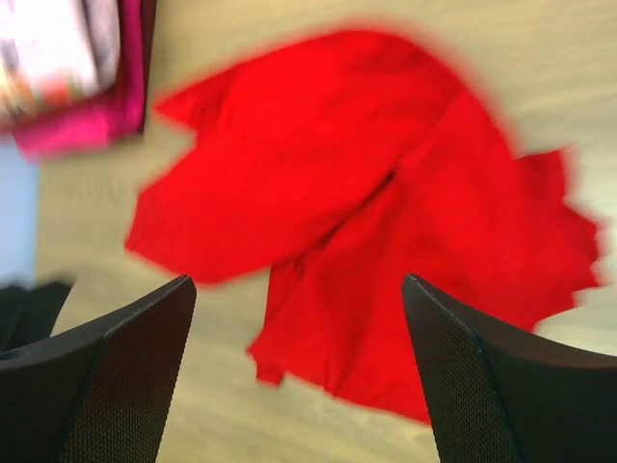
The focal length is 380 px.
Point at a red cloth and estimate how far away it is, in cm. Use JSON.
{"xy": [348, 168], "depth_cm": 33.5}
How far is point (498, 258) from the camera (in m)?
0.282
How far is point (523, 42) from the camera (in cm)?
29.5
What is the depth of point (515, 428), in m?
0.067
